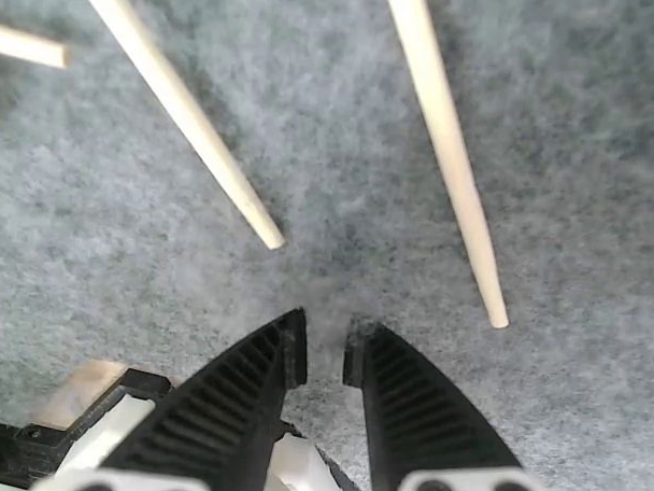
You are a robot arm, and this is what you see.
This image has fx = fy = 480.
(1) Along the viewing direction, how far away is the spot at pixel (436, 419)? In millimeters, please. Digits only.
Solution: 91
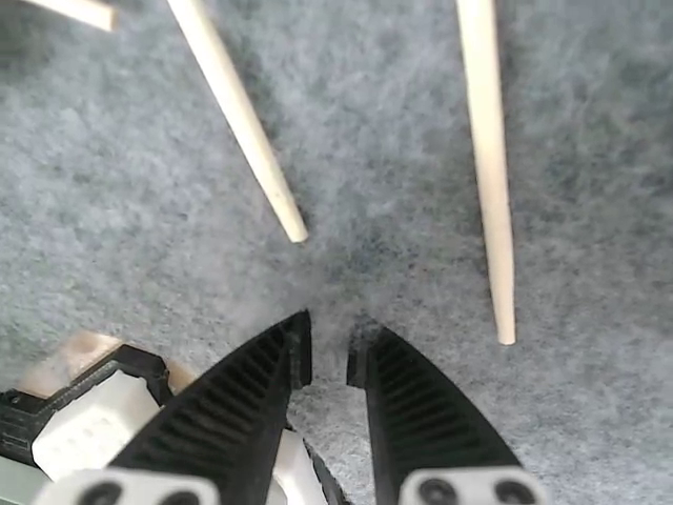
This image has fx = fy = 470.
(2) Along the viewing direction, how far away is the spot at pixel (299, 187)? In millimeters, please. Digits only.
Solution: 112
